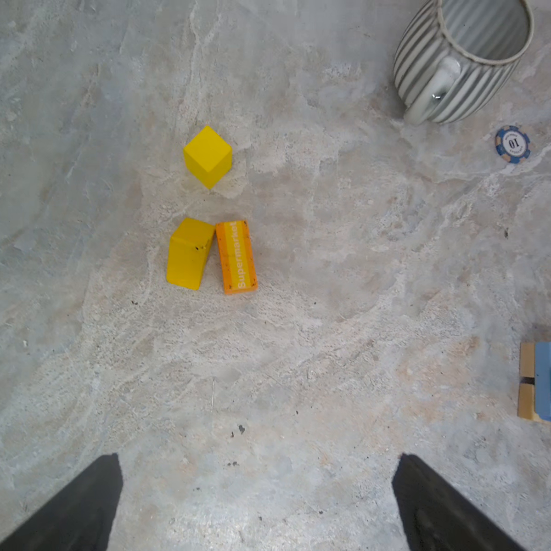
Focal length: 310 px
> Sighting down the gripper, is the yellow cube within 30 millimetres of that line? (Y/N)
N
> How far should the hand move laterally to line up with the grey ribbed ceramic cup (millimeters)? Answer in a sentence.
The lateral move that lines the hand up with the grey ribbed ceramic cup is 170 millimetres to the right.
> Compute the left/right, up/down and forward/back components of the move to the blue poker chip, in the hand frame. Give it in millimeters. Answer in a sentence.
Seen from the gripper's frame, the fingertips reach the blue poker chip by moving 278 millimetres to the right, 74 millimetres up and 299 millimetres forward.
> Robot self-check: advance 100 millimetres in gripper direction; still short of the grey ribbed ceramic cup? (Y/N)
Y
> How do I reposition the tool tip sideways and up or down so it's aimed at the yellow wedge (millimeters)? Answer in a sentence.
Pointing the fingers straight at the yellow wedge calls for a shift of 54 millimetres to the left and 2 millimetres up.
